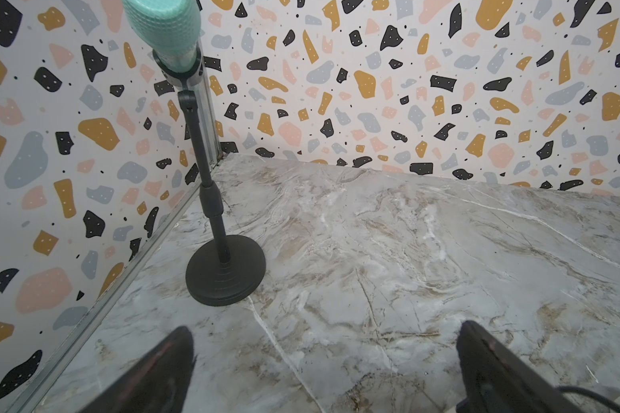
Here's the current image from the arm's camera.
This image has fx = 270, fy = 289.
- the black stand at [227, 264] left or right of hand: left
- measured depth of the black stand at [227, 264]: 395 mm
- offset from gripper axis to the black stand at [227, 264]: left 140 mm / down 182 mm
